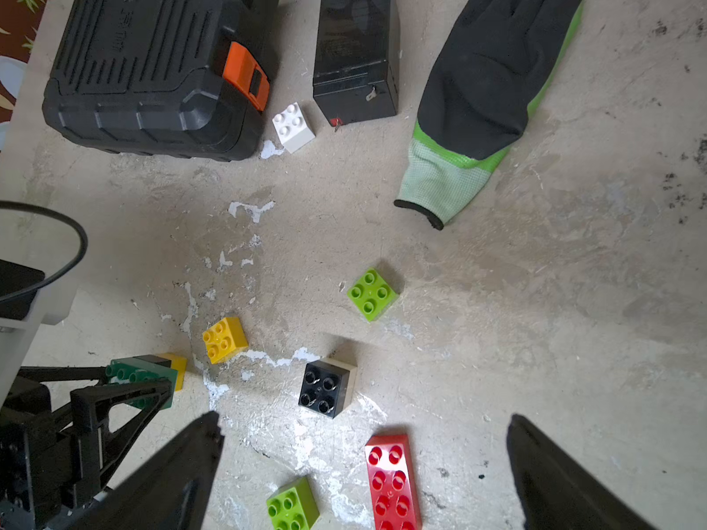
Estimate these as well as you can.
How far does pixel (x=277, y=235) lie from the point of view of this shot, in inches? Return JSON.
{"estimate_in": 12.4}
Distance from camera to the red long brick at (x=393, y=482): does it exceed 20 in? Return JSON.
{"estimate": false}
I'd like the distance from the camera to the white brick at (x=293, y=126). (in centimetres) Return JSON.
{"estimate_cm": 30.3}
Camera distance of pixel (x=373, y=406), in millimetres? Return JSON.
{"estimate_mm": 257}
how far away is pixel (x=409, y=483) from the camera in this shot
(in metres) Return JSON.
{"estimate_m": 0.222}
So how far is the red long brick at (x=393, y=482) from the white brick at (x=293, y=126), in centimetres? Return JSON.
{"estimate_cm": 30.7}
